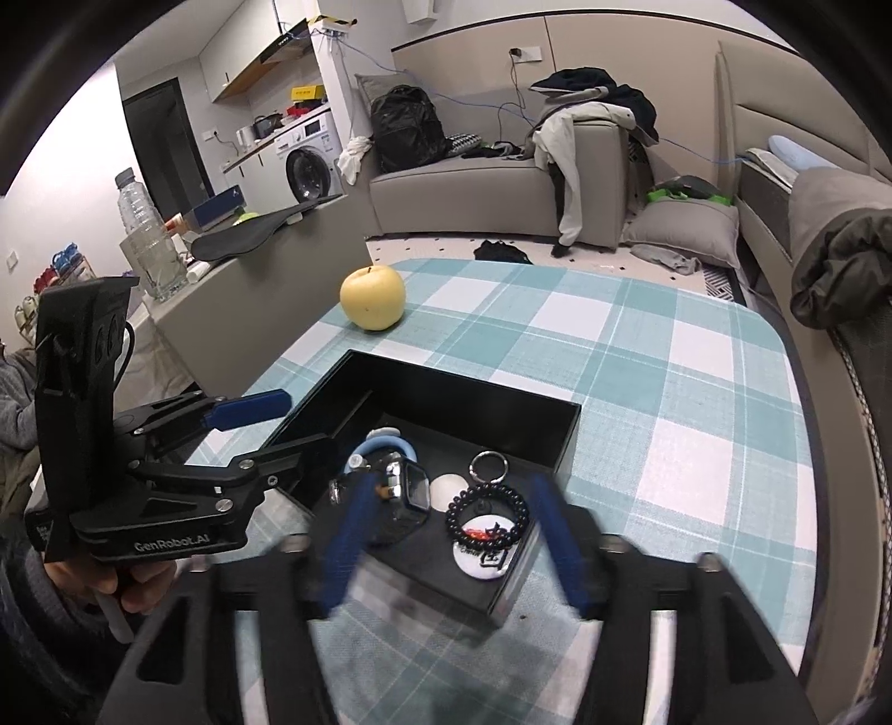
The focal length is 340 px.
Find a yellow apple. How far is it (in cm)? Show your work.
Location: (373, 293)
Endpoints: (372, 265), (372, 330)
Size in pixels = 330 − 265 = 65 px
Actual size ≈ 7.3 cm
Distance = focal length × actual size ÷ size in pixels = 340 × 7.3 ÷ 65 = 38.2 cm
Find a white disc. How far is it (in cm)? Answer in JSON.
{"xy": [478, 565], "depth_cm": 18.5}
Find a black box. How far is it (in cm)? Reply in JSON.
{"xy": [450, 416], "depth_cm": 24.4}
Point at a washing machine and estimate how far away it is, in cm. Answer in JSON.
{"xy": [308, 149], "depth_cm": 159.2}
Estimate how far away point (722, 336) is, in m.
0.287
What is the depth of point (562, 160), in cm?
93.1
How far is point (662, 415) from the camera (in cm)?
24.1
